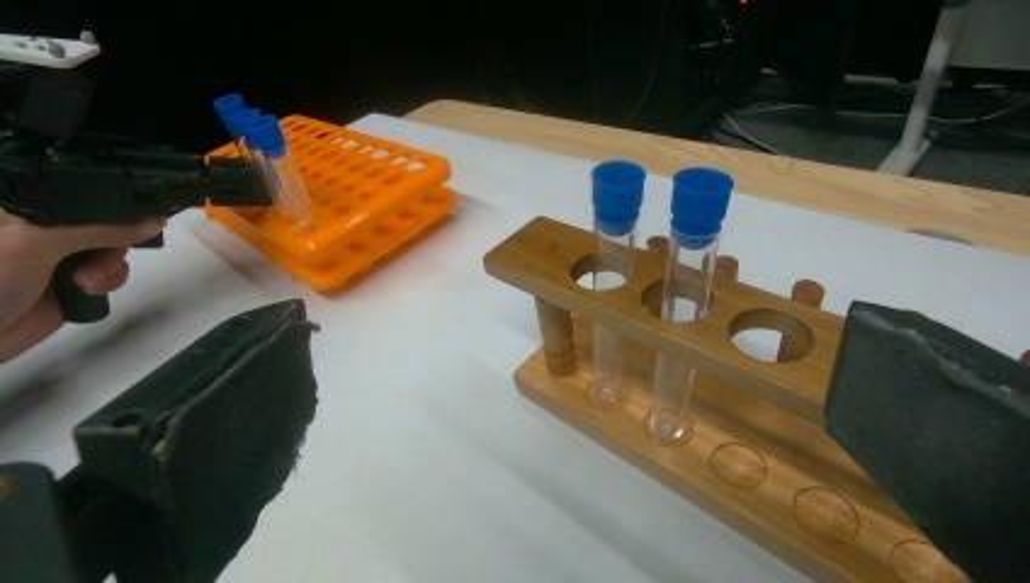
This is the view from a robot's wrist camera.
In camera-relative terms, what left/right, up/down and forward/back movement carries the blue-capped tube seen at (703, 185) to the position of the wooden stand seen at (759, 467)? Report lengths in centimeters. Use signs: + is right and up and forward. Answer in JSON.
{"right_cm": 3.9, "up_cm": -9.5, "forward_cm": 5.0}

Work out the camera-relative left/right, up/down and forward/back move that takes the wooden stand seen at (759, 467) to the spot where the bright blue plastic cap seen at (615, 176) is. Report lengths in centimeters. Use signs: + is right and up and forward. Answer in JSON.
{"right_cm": -6.0, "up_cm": 10.1, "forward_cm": -3.4}

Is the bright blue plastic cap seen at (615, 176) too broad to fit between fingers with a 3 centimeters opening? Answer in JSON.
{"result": false}

